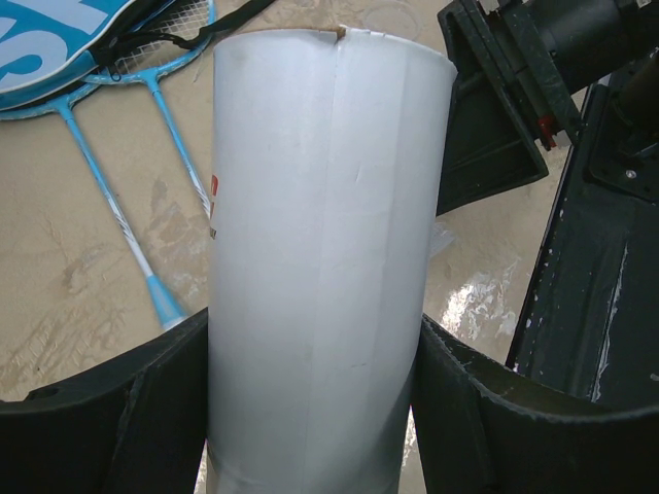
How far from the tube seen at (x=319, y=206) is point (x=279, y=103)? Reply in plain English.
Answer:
It's about 2.3 centimeters.
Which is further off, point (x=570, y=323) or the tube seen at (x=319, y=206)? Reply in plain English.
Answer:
Farther: point (x=570, y=323)
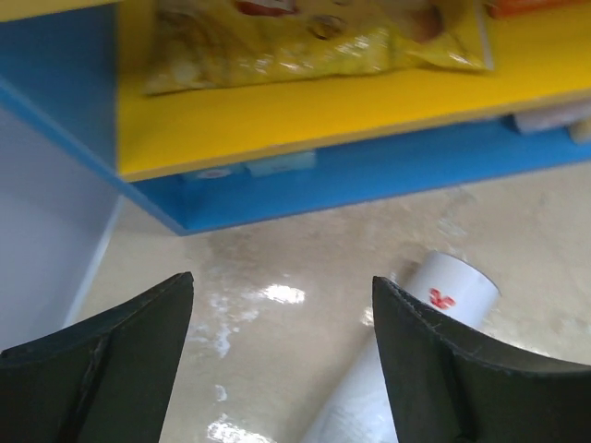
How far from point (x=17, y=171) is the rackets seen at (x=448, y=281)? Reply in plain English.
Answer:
It's about 37.6 centimeters.
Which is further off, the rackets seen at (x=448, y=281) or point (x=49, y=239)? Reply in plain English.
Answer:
Farther: point (x=49, y=239)
